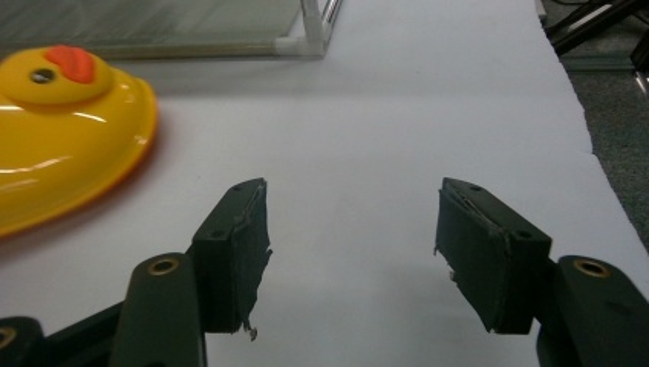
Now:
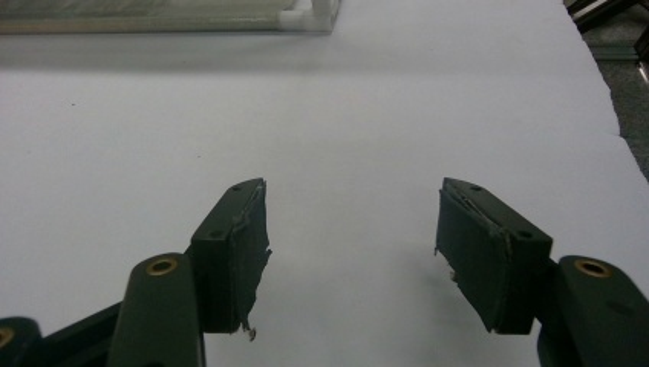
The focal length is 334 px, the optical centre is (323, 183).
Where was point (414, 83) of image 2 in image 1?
[400, 104]
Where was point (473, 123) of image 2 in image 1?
[456, 142]
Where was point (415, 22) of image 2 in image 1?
[403, 46]
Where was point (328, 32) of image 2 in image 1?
[321, 57]
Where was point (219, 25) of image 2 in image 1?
[219, 51]
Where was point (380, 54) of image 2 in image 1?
[369, 77]
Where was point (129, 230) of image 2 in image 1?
[134, 247]
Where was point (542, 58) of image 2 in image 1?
[521, 80]
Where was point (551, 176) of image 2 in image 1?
[528, 192]
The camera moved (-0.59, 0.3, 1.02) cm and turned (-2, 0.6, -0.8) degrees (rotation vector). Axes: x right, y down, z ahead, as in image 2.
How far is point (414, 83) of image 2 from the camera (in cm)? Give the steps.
In image 1: (400, 104)
Lens distortion: small
With the camera's turn undone = (400, 104) rotated by (2, -0.6, 0.8) degrees = (398, 93)
Parallax in x = 398 - 414 = -16 px
Pixels from centre = 398 - 323 = 75 px
Depth = (focal length × move right - pixels from centre × move ahead) / parallax = (334 × (-0.59) - 75 × 1.02) / (-16) = (-197.06 - 76.5) / (-16) = -273.56 / (-16) = 17.1 cm
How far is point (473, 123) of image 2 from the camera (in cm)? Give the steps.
In image 1: (456, 142)
Lens distortion: small
With the camera's turn undone = (456, 142) rotated by (2, -0.6, 0.8) degrees = (453, 132)
Parallax in x = 453 - 473 = -20 px
Pixels from centre = 453 - 323 = 130 px
Depth = (focal length × move right - pixels from centre × move ahead) / parallax = (334 × (-0.59) - 130 × 1.02) / (-20) = (-197.06 - 132.6) / (-20) = -329.66 / (-20) = 16.5 cm
